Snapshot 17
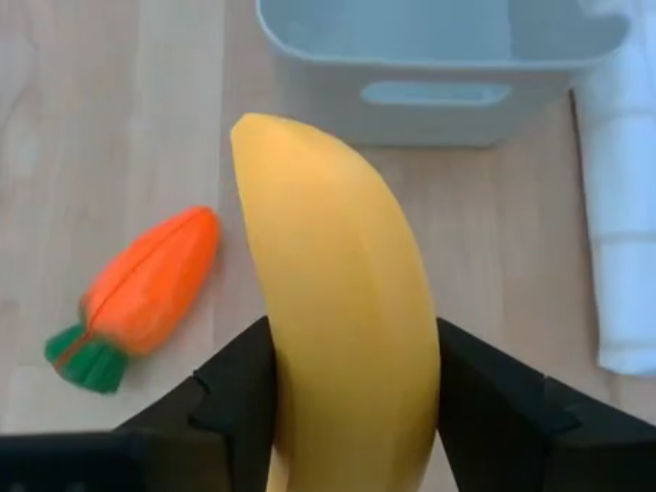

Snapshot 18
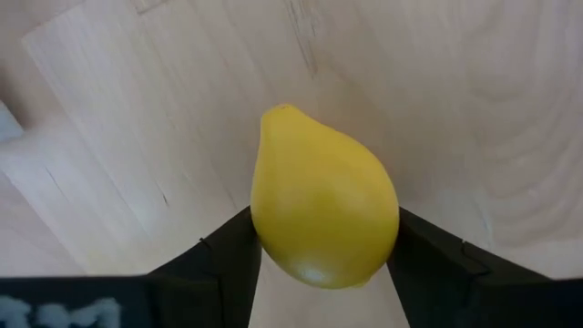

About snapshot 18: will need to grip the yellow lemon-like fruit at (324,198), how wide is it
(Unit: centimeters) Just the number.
4.0
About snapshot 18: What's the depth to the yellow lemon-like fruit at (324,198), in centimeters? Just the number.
7.3
